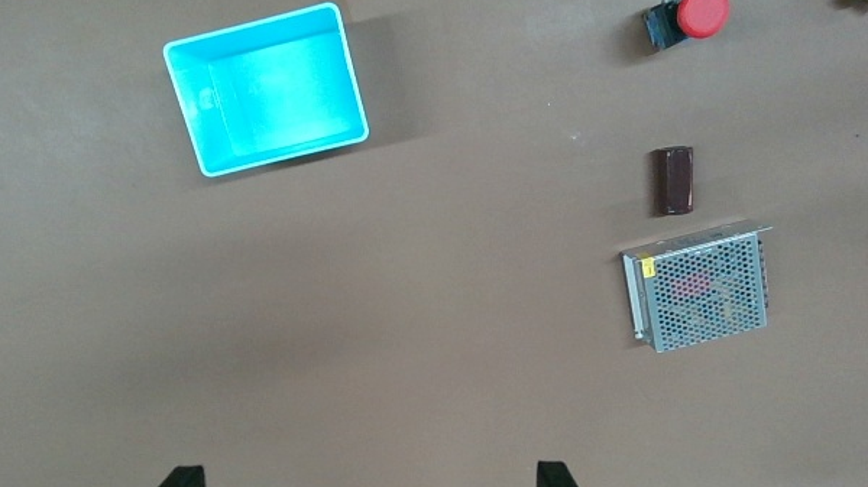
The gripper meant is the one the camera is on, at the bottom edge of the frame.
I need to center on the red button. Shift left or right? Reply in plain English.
The red button? right.
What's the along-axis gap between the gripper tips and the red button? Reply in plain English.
Estimated 0.288m.
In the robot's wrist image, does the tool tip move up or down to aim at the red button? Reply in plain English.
It has to go up to point at the red button.
